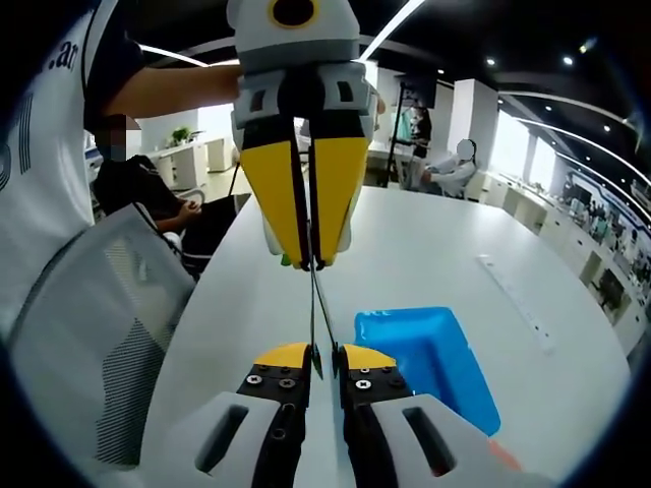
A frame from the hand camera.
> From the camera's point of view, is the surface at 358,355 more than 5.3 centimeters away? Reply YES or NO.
YES
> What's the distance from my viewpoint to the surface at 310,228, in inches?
3.0 inches
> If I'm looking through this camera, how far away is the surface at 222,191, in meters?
2.714 meters
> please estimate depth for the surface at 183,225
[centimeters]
75.5 centimeters
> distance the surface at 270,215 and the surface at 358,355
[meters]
0.073 meters
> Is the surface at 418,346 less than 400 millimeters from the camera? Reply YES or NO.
YES
